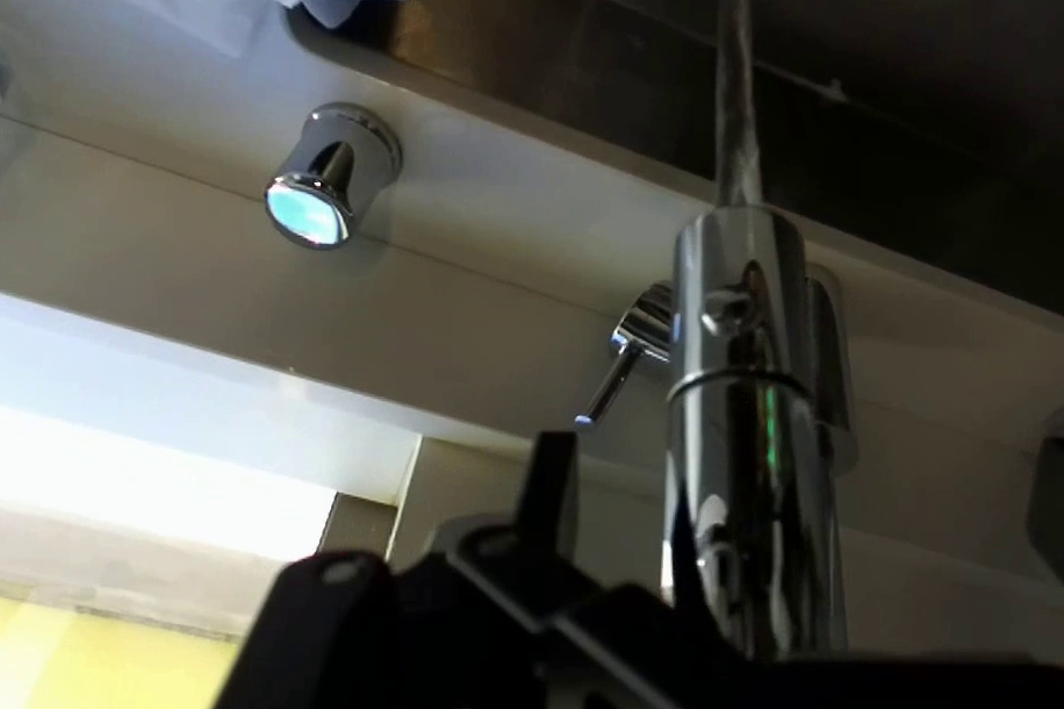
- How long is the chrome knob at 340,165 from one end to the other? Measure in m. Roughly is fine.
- Approx. 0.07 m
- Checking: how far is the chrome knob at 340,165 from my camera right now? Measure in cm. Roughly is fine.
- Approx. 38 cm
